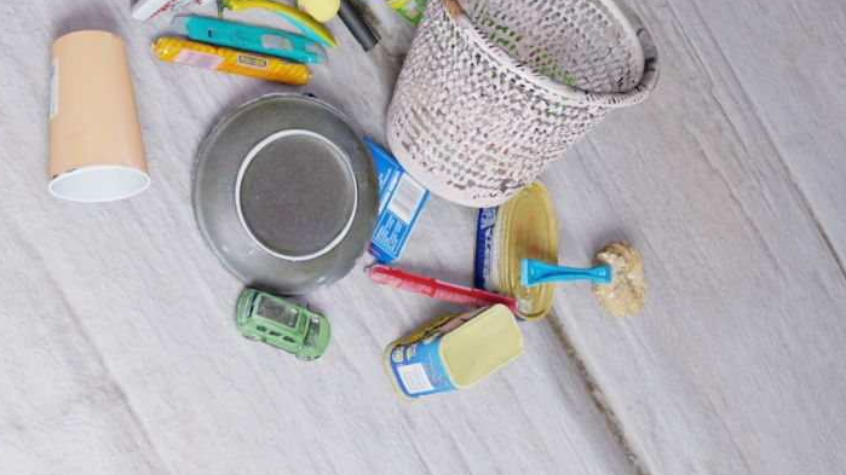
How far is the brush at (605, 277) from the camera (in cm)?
110.5
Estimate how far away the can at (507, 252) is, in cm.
110.4
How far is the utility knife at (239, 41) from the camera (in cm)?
101.7
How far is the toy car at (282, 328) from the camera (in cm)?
94.8
